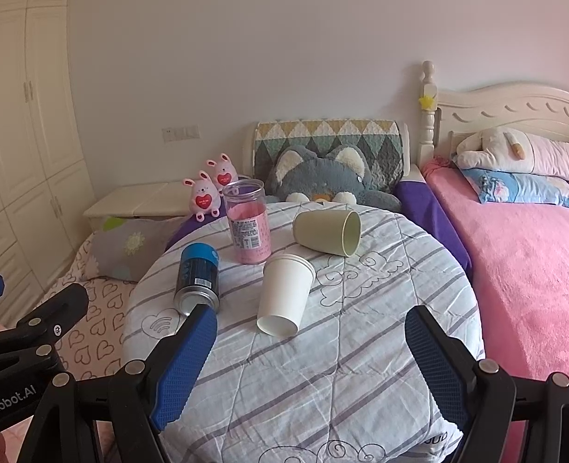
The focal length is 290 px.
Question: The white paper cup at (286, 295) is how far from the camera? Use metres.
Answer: 0.351m

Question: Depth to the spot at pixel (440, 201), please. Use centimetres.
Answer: 100.7cm

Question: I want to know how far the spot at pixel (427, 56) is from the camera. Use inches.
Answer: 41.4in

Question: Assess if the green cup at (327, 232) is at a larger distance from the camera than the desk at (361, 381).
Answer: Yes

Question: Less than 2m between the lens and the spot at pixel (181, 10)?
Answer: Yes

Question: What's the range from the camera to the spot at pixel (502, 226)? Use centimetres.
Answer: 76.2cm

